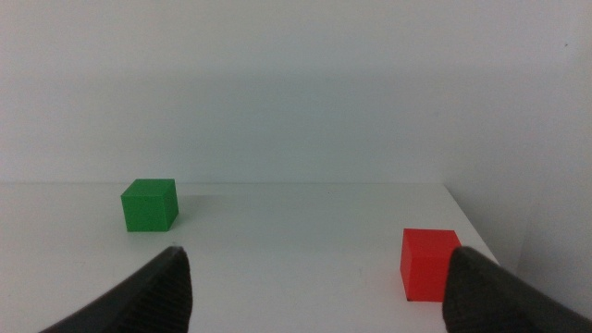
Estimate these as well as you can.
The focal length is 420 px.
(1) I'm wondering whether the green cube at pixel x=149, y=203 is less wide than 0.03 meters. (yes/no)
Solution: No
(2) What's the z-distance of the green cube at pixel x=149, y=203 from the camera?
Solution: The green cube at pixel x=149, y=203 sits about 0.512 meters away.
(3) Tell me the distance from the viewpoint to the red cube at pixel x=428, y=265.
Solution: 0.385 meters, roughly.
